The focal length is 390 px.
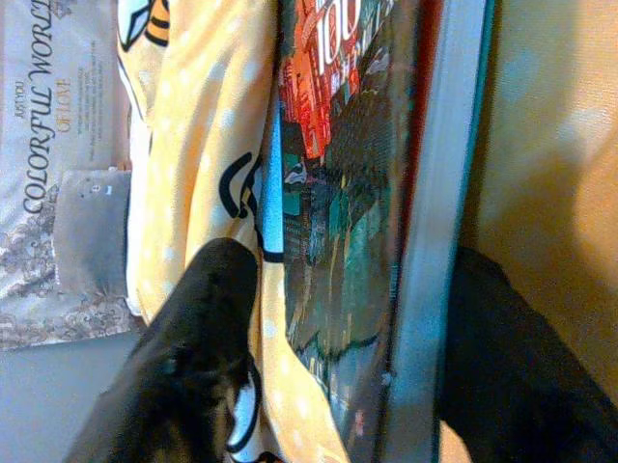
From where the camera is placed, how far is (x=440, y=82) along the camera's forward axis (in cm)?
7.6

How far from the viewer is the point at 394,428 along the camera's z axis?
0.259ft

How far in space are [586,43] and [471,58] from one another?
0.073ft

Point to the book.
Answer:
(356, 241)

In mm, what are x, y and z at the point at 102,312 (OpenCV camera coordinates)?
(-553, 220, 1045)

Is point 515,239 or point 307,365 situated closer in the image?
point 515,239

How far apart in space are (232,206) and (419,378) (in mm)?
160

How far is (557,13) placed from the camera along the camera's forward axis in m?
0.078

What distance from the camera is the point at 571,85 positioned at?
0.079 m

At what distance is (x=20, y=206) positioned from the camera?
1.011 meters

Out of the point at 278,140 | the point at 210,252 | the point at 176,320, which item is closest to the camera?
the point at 176,320

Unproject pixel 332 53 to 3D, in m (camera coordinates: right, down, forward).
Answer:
(0.009, -0.061, 0.133)

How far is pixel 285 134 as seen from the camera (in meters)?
0.200

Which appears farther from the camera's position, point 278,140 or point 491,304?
point 278,140

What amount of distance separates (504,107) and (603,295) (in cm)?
4.4

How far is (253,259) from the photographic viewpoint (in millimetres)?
96

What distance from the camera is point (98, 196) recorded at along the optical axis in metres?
1.004

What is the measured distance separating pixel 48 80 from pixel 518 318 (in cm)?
127.2
